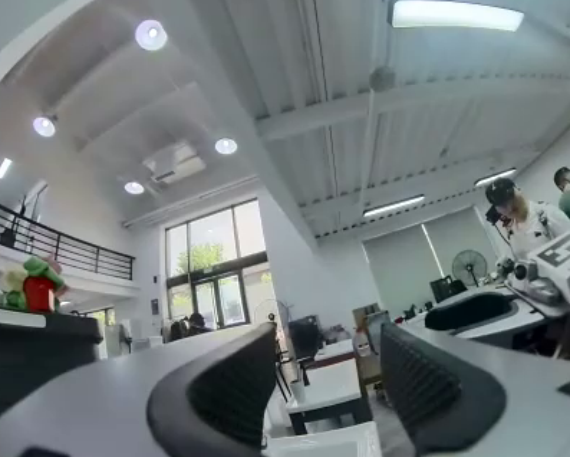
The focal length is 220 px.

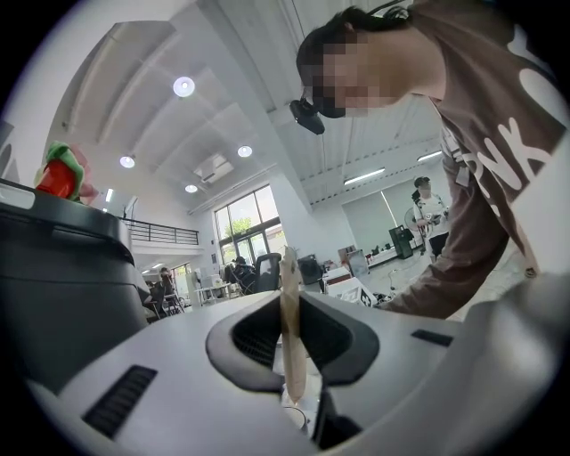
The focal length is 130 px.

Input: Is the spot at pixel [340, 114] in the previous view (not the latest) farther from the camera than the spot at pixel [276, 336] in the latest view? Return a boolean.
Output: True
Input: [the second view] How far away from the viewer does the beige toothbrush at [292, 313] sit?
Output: Approx. 8.7 cm
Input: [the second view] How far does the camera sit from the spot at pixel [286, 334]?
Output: Approx. 8.4 cm
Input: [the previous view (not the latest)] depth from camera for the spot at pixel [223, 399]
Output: Approx. 6.2 cm
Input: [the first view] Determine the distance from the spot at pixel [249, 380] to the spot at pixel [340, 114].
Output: Approx. 209.2 cm
